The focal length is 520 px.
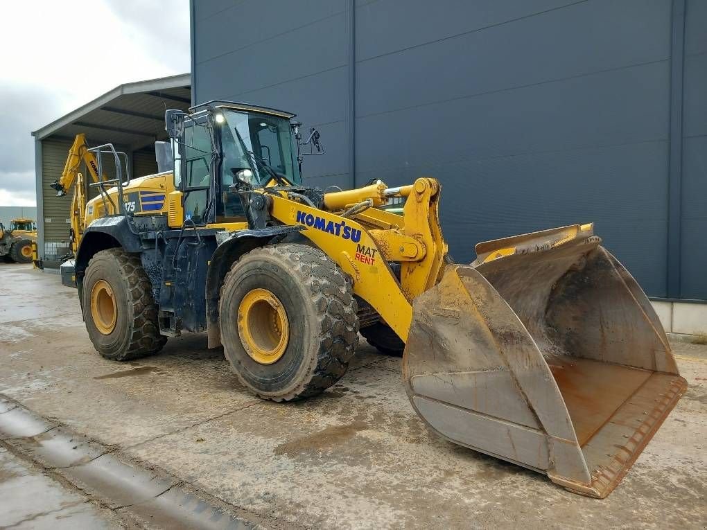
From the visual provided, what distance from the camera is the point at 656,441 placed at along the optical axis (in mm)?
3477

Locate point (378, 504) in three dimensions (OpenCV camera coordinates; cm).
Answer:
(13, 123, 269)

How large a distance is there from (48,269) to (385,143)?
17.6 meters

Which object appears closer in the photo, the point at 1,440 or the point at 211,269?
the point at 1,440

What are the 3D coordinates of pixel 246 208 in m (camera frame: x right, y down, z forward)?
(-1.03, -0.55, 5.03)

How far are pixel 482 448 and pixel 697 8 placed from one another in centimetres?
665

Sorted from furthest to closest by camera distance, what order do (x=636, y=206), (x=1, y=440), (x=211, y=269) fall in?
(x=636, y=206)
(x=211, y=269)
(x=1, y=440)

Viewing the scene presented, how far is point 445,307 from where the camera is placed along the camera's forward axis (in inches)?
121

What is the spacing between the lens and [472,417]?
9.94 ft

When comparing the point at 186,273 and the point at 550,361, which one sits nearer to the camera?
the point at 550,361

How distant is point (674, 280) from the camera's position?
6.85 m

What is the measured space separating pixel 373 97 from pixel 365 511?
831cm

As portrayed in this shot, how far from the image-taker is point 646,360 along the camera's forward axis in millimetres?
3998

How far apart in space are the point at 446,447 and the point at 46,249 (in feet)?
76.5

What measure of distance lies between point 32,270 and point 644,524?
25.1 metres

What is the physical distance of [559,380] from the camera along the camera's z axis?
376 centimetres

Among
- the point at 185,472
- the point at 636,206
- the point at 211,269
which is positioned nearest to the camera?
the point at 185,472

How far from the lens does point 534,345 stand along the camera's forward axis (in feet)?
8.86

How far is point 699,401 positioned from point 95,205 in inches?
337

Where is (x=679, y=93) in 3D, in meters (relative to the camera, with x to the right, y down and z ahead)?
(4.19, -2.21, 6.73)

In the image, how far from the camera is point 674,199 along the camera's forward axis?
6758 mm

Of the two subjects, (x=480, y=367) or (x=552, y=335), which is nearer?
(x=480, y=367)

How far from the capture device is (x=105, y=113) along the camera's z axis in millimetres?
19578
